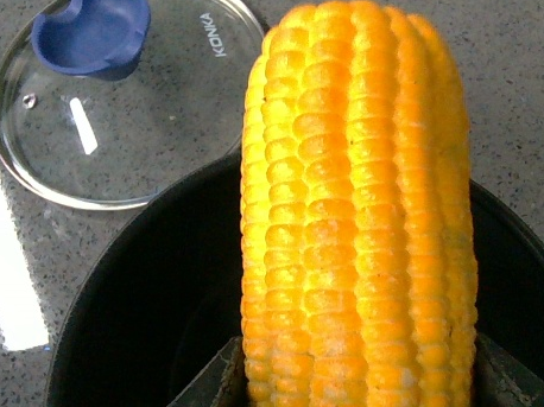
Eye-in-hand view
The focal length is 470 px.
Input: Locate the corn and estimate the distance from the camera (inches).
Output: <354, 260>, 3in
